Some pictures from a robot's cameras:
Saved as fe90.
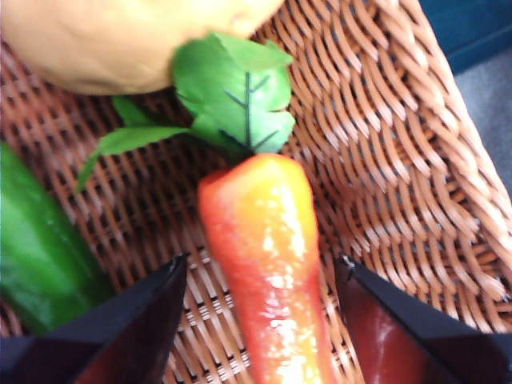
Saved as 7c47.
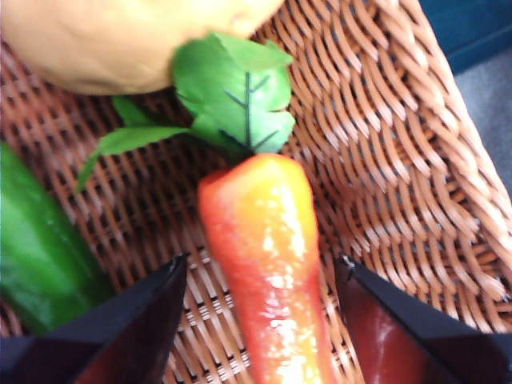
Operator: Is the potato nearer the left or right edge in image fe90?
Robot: left
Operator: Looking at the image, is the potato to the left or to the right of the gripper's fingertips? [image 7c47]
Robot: left
